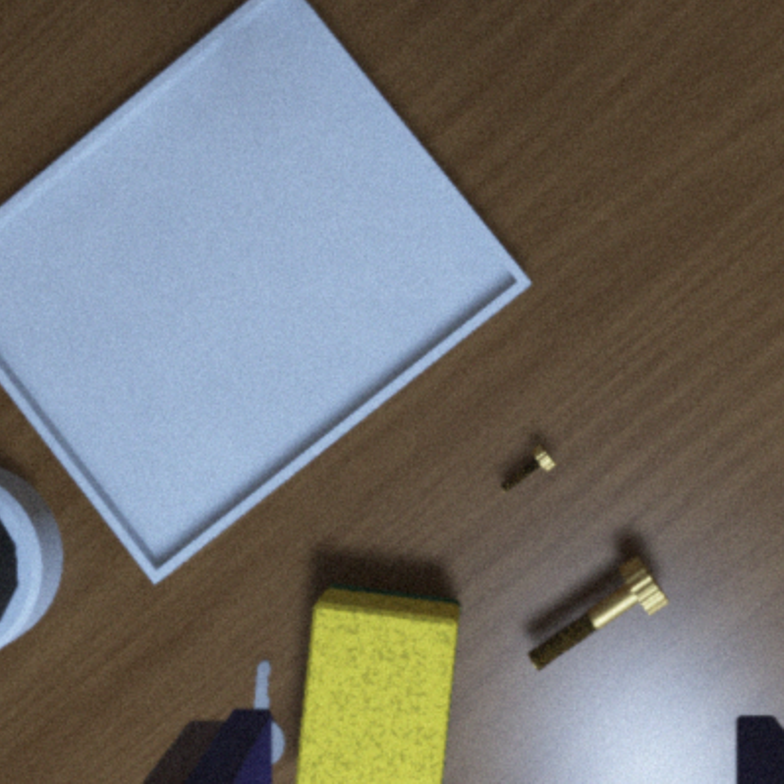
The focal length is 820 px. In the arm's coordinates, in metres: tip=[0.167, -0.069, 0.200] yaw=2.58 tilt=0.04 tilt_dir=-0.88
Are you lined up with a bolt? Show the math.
Bolt: at (529, 468)
Going straight down, the gripper lands at: (519, 495)
Gap right in the image ≈ 0.004 m
Gap up in the image ≈ 0.014 m
Image right, in the arm's axes = (cos(yaw), sin(yaw)) = (cos(2.58), sin(2.58)) = (-0.846, 0.533)
Image up, in the arm's axes = (-sin(yaw), cos(yaw)) = (-0.533, -0.846)
Move = gap right × image right + gap up × image up = 0.004 × (-0.846, 0.533) + 0.014 × (-0.533, -0.846) = (-0.011, -0.010) m
Goal = tip + move = (0.167, -0.069) + (-0.011, -0.010) = (0.156, -0.079) m
Distance to move = √((-0.011)² + (-0.010)²) = 0.015 m
Lined up (within 0.02 m)? 0.015 < 0.02, so yes
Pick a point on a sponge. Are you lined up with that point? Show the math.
Sponge: at (378, 688)
Going straight down, the gripper lands at: (519, 495)
Gap right in the image ≈ -0.061 m
Gap up in the image ≈ -0.079 m
Image right, in the arm's axes = (cos(yaw), sin(yaw)) = (cos(2.58), sin(2.58)) = (-0.846, 0.533)
Image up, in the arm's axes = (-sin(yaw), cos(yaw)) = (-0.533, -0.846)
Move = gap right × image right + gap up × image up = -0.061 × (-0.846, 0.533) + (-0.079) × (-0.533, -0.846) = (0.094, 0.034) m
Goal = tip + move = (0.167, -0.069) + (0.094, 0.034) = (0.261, -0.035) m
Distance to move = √(0.094² + 0.034²) = 0.100 m
Lined up (within 0.02 m)? 0.100 ≥ 0.02, so no
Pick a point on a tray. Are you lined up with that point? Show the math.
Tray: at (223, 278)
Going straight down, the gripper lands at: (519, 495)
Gap right in the image ≈ -0.141 m
Gap up in the image ≈ 0.102 m
Image right, in the arm's axes = (cos(yaw), sin(yaw)) = (cos(2.58), sin(2.58)) = (-0.846, 0.533)
Image up, in the arm's axes = (-sin(yaw), cos(yaw)) = (-0.533, -0.846)
Move = gap right × image right + gap up × image up = -0.141 × (-0.846, 0.533) + 0.102 × (-0.533, -0.846) = (0.065, -0.161) m
Goal = tip + move = (0.167, -0.069) + (0.065, -0.161) = (0.232, -0.230) m
Distance to move = √(0.065² + (-0.161)²) = 0.174 m
Lined up (within 0.02 m)? 0.174 ≥ 0.02, so no
